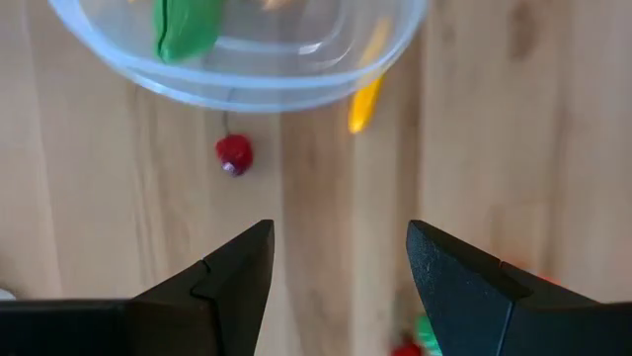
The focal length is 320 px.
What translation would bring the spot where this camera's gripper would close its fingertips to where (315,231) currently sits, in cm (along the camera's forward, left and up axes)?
(9.1, 1.2, -1.3)

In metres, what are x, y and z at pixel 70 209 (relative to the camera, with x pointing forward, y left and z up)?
(0.186, 0.146, -0.017)

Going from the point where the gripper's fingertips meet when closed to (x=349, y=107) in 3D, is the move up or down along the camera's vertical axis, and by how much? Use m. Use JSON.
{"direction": "up", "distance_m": 0.063}

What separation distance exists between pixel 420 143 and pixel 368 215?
55 millimetres

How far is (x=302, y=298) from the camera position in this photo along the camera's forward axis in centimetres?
20.6

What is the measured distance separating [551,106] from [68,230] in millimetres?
311

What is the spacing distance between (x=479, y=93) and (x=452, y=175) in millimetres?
54

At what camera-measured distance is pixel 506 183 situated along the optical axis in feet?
0.69

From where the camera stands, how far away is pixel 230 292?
0.07 meters

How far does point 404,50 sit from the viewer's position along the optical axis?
0.19 m

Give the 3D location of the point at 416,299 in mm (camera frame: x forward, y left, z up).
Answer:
(214, -66, -79)

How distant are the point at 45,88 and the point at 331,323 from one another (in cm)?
22.0

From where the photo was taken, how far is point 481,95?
20.1 cm

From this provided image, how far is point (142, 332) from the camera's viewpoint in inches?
1.50

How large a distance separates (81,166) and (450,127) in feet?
0.73

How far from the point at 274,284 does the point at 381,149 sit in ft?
0.36

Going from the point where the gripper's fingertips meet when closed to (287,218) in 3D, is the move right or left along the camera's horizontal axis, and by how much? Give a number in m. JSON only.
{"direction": "left", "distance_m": 0.029}

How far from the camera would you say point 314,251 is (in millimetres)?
203

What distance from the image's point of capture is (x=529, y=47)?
0.659 ft

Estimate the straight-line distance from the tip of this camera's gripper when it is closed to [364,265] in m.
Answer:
0.10

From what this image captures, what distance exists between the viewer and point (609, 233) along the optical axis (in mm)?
222

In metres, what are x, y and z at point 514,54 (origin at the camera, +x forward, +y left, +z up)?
(0.200, -0.124, 0.080)
